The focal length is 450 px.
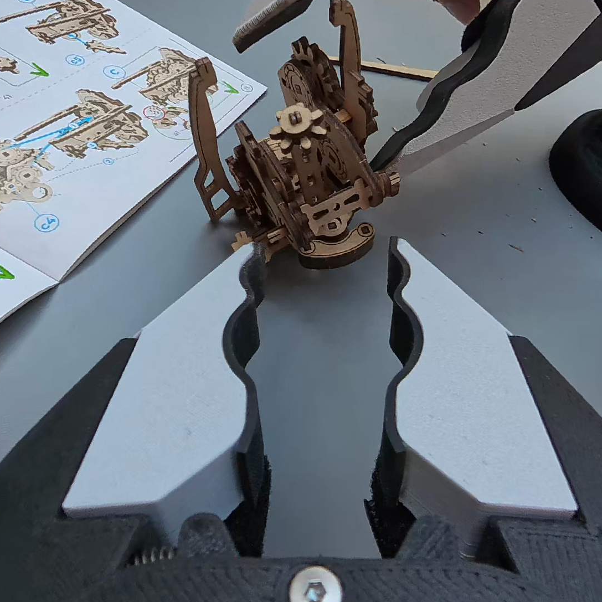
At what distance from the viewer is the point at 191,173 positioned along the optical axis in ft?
0.67

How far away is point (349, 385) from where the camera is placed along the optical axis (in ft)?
0.57

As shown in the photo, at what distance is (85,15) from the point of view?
0.774ft

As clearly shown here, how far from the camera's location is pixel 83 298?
0.17 metres

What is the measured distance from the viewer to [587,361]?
21.0 cm

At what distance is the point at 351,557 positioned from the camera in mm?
147

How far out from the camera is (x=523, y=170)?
27.2cm

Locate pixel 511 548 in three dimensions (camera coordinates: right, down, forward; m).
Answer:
(0.028, 0.032, 0.058)

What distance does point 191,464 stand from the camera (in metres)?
0.07

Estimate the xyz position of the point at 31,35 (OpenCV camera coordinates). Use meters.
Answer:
(-0.128, -0.129, 0.219)

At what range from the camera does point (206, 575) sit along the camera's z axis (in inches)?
2.13
